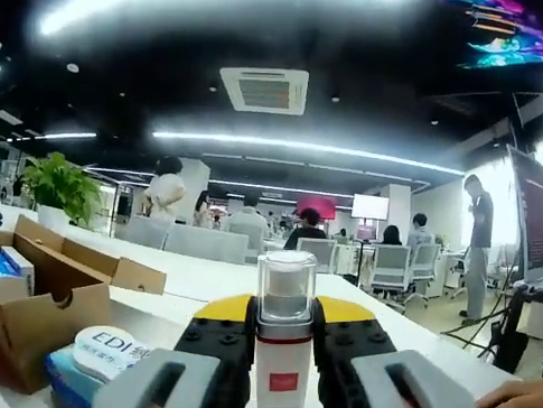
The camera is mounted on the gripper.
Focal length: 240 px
How far does the camera sit from point 265,93?
1) 5.67 m
2) 2.59 m
3) 12.44 m

2

Estimate how far from the lens point 241,48 is.
1) 6.57 m
2) 2.02 m
3) 3.65 m

2

In this image, is point 371,163 over 7 m away from the camera?
1) Yes
2) No

2

At what distance from the camera does point 293,87 appear?
1) 2.42 m
2) 1.40 m

1

Looking at this photo, what's the depth of point 90,120?
1) 2.01 m
2) 1.19 m
3) 3.39 m
4) 0.71 m

3

Tell me if point 227,184 is farther away than point 368,122.
1) No
2) Yes

2

